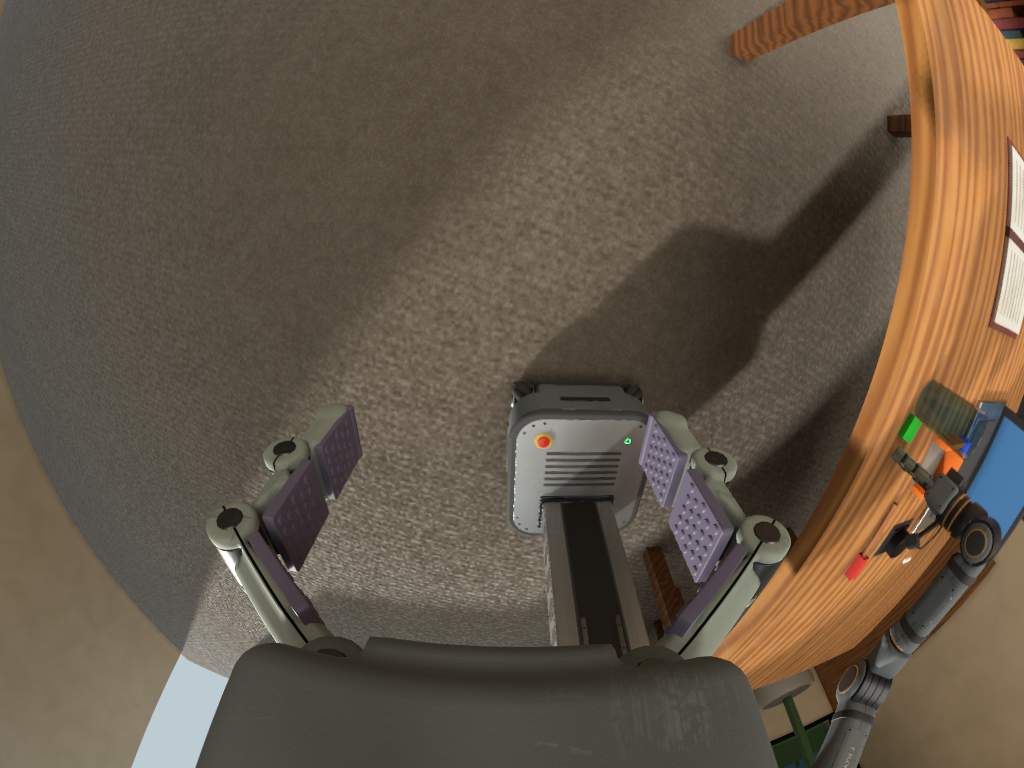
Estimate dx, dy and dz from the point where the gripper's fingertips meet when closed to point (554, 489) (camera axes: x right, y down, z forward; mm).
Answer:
(126, 285, 946)

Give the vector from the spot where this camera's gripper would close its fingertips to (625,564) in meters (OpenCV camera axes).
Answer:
(0.287, 0.432, 0.732)

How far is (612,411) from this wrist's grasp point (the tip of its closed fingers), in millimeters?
889

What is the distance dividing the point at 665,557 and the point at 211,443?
2130mm

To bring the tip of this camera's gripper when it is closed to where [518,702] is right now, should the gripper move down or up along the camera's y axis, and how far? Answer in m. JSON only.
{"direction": "down", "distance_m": 0.021}

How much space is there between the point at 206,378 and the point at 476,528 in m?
1.253

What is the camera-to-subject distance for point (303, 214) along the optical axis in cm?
97.0

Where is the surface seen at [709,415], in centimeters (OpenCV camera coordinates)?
(70.9, 11.3, 127.1)

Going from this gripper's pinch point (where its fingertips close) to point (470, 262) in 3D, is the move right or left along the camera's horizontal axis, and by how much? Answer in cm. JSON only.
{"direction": "left", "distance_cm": 11.2}

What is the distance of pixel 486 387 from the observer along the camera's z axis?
48.01 inches

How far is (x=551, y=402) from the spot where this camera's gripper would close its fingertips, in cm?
89.3

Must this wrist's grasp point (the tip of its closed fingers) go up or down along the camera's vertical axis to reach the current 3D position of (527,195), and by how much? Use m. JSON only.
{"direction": "up", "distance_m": 0.529}

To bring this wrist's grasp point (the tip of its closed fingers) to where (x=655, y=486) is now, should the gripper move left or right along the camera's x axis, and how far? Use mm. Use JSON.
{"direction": "right", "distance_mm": 54}

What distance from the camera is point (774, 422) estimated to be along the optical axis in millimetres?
1291

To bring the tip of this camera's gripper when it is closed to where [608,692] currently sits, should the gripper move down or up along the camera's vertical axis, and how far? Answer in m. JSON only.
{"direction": "down", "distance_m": 0.021}

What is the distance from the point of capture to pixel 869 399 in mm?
442

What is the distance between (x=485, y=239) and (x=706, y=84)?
0.829 metres

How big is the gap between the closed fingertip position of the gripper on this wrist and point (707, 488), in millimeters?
73

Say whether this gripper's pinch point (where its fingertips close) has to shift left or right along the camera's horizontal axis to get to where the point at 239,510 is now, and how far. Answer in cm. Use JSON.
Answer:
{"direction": "left", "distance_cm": 6.4}

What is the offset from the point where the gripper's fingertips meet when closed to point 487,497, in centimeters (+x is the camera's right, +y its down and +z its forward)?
(-8.8, 40.9, 128.1)
